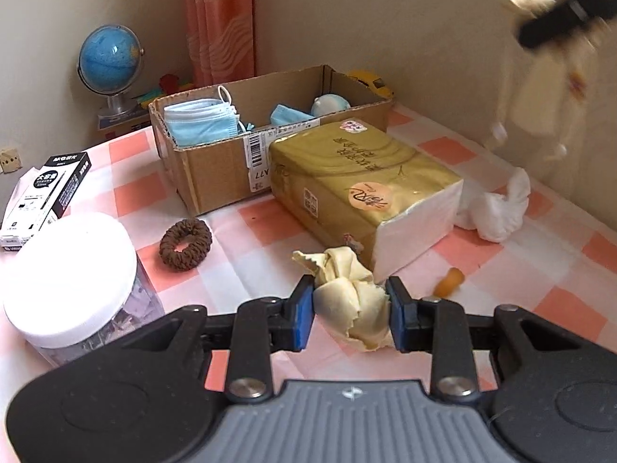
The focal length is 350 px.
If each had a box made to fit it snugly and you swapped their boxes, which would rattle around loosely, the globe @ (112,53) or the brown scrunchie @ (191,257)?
The brown scrunchie
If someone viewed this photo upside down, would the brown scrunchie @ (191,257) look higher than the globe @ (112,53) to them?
Yes
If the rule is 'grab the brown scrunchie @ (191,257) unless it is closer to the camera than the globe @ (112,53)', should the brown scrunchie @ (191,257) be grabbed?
No
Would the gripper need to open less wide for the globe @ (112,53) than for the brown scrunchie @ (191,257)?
No
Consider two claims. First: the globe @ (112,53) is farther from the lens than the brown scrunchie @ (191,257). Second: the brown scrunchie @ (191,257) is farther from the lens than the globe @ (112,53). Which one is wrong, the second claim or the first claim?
The second claim
